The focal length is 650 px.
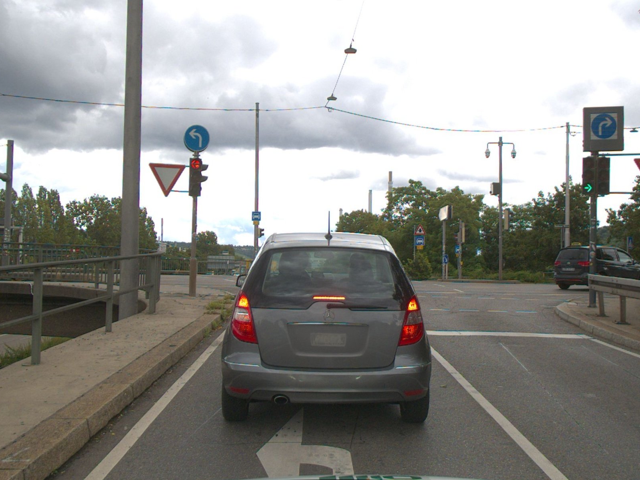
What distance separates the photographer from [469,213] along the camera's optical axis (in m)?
53.6

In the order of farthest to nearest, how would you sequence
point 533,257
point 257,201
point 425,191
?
point 425,191 → point 533,257 → point 257,201

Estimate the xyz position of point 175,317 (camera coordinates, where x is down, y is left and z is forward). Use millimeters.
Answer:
(1264, 2482, 11207)

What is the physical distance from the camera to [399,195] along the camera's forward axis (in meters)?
73.6

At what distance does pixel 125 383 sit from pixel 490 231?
169 feet

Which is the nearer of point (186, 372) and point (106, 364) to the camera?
point (106, 364)

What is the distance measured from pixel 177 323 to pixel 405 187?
214 feet

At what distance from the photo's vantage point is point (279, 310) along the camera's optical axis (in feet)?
16.6

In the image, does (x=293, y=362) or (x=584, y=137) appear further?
(x=584, y=137)

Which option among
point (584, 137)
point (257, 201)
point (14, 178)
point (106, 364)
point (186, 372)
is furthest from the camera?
point (257, 201)

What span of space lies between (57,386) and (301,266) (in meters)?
2.44

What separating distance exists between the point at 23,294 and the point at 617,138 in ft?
49.6

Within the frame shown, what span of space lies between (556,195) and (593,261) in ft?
89.5

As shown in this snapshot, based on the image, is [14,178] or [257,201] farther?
[257,201]

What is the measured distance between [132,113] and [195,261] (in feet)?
98.1

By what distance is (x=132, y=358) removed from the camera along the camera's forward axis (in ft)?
23.4

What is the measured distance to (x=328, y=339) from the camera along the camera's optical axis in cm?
503

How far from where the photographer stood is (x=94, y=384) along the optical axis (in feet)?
19.4

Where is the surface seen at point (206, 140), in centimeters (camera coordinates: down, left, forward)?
(-225, 269, 1535)

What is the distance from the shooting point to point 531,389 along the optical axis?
689 centimetres

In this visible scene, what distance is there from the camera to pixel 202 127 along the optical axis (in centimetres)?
1535

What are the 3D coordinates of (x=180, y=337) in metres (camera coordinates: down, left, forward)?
(1.27, 1.91, 8.93)

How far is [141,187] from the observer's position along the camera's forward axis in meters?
11.7
